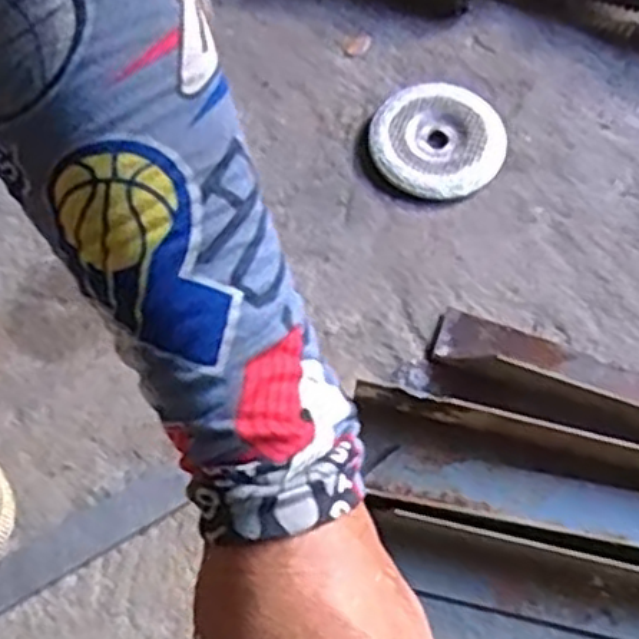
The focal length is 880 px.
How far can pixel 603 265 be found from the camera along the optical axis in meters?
0.580

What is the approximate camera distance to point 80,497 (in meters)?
0.523

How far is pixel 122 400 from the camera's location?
547mm

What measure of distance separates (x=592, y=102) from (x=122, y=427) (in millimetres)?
397

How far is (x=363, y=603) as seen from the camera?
0.899 feet

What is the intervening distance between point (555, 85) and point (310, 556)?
47.4cm

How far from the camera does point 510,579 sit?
1.627 ft

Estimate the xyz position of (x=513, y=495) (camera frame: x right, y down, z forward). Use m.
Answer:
(0.117, 0.106, 0.515)

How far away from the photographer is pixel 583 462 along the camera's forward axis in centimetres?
51.5

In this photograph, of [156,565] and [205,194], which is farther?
[156,565]

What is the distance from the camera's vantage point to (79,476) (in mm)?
526

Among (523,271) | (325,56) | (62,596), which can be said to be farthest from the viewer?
(325,56)

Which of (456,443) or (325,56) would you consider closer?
(456,443)

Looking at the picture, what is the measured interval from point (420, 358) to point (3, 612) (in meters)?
0.287

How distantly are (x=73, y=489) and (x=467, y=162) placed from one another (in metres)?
0.332

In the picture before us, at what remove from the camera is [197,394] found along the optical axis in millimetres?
266

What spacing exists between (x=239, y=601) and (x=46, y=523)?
0.939 feet

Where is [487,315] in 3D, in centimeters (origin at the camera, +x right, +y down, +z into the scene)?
(11.0, -0.1, 56.6)

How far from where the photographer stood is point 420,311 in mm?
568

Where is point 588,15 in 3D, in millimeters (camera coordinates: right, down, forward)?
(197, -222, 651)

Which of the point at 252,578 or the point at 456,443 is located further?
the point at 456,443

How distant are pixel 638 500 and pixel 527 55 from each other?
331 mm

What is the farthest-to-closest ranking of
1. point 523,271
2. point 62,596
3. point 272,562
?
point 523,271 > point 62,596 > point 272,562
